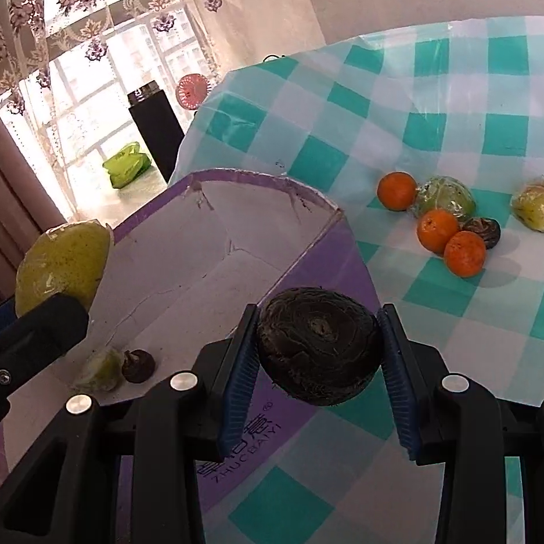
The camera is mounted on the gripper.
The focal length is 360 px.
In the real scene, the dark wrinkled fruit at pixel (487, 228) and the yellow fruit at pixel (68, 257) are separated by 315 mm, point to point.
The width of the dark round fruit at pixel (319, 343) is 39 mm.
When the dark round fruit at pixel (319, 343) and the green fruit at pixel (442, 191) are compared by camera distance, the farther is the green fruit.
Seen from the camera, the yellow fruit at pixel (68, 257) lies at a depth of 111 mm.
